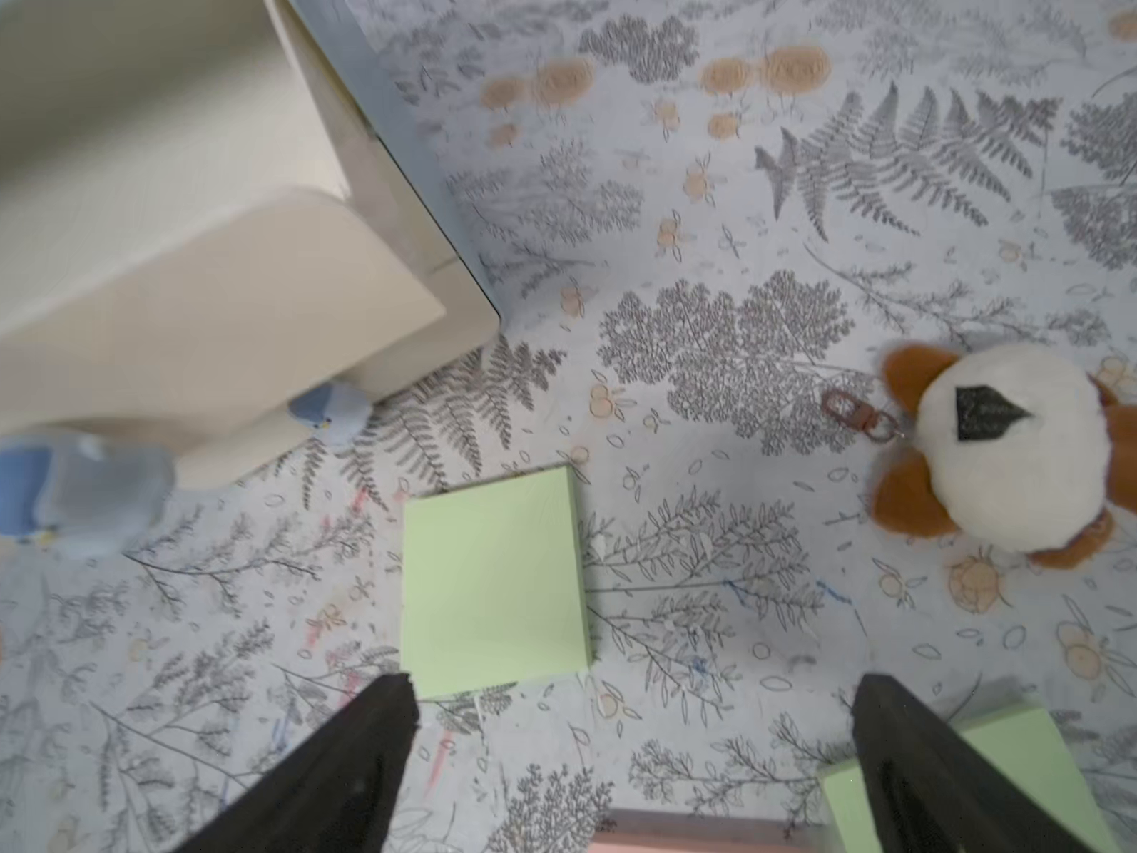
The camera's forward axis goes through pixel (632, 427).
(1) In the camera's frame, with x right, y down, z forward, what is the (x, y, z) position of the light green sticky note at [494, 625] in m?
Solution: (-0.058, 0.077, 0.200)
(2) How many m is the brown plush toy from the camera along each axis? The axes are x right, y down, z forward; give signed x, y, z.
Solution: (0.132, 0.006, 0.159)
